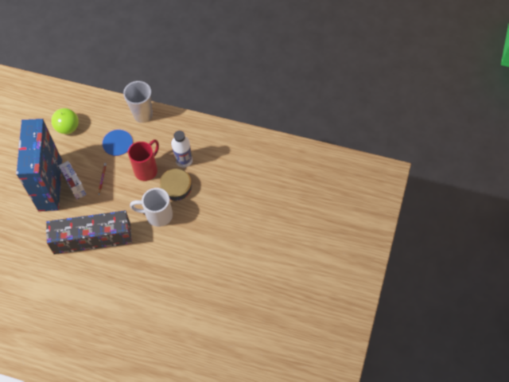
If you stretched a string from the cup at column 139, row 100 straight to the mug at column 155, row 207, how long would it be (m)? Digits only.
=> 0.33
How far is the mug at column 155, row 207 from me, looking through this camera (m)? Digits only.
=> 2.16
So how far away from us is the can at column 176, row 184 in this picture (m)? Digits only.
=> 2.16
How far is the cup at column 139, row 100 from me, looking through this camera (m)? Digits only.
=> 2.29
Could you estimate how far the coaster at column 117, row 142 is from the camera (m)? Digits only.
=> 2.26
What's the camera depth reading for the spot at column 143, row 142 (m)? Digits only.
=> 2.14
Could you estimate how far the spot at column 174, row 154 is from the camera (m)? Digits only.
=> 2.19
